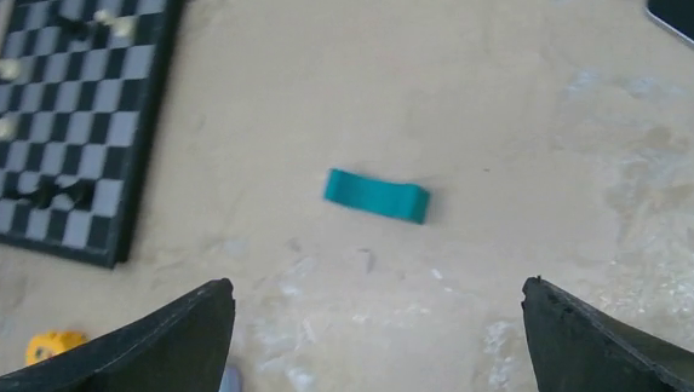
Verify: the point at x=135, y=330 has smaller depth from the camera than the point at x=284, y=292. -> yes
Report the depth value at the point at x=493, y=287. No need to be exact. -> 340 mm
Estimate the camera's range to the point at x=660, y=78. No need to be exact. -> 316 mm
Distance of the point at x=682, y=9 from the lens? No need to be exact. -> 313 mm
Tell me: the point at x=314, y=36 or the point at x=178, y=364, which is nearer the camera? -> the point at x=178, y=364
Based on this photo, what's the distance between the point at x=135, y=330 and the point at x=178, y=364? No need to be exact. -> 12 mm
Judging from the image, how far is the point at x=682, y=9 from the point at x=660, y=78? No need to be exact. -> 43 mm
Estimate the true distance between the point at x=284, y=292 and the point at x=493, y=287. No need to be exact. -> 171 mm
